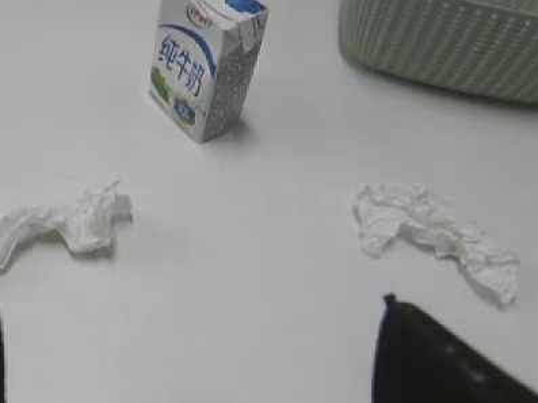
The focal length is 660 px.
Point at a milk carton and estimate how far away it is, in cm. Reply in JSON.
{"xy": [203, 52], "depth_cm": 41.2}
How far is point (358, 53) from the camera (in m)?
0.519
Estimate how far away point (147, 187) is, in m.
0.432
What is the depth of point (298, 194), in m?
0.439
